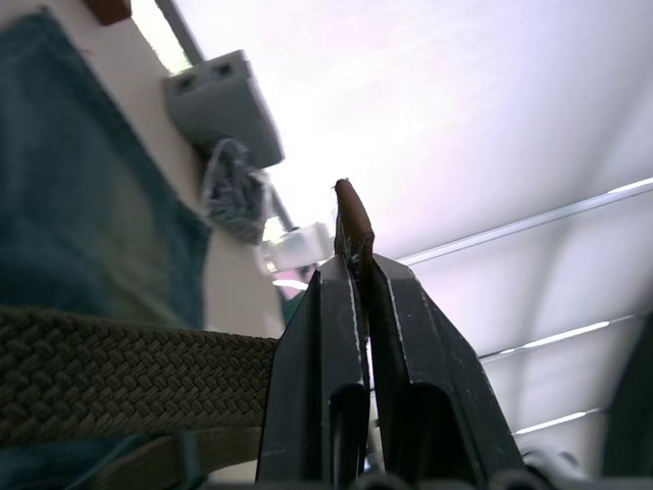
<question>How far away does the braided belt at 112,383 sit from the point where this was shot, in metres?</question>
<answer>0.081 metres</answer>
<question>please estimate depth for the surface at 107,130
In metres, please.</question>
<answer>0.352 metres</answer>
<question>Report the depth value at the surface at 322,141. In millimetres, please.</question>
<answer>975 millimetres</answer>
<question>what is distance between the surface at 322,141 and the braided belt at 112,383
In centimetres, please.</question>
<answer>93.5 centimetres</answer>
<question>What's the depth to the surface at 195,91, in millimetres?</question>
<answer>511 millimetres</answer>
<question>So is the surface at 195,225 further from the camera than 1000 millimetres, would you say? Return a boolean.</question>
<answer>false</answer>
